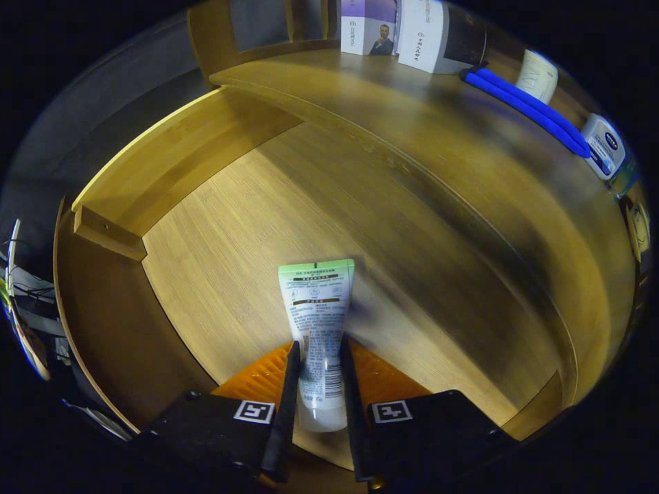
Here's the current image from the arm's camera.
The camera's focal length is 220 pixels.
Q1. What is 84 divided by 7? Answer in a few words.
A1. It is 12.

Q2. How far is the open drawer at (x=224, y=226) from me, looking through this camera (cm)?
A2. 17.5 cm

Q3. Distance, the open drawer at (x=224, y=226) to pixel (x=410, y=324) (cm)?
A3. 17.3 cm

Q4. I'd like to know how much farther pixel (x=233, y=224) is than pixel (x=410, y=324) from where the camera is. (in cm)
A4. 2.7 cm

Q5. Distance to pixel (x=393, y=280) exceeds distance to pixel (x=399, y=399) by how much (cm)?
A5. 9.8 cm

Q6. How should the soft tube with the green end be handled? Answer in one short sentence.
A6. Hold it gently so that its contents aren't squeezed out.

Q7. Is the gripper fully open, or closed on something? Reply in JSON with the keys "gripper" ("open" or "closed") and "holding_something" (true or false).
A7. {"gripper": "closed", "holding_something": true}

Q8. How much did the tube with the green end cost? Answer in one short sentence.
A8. I can't tell its price from the photo.

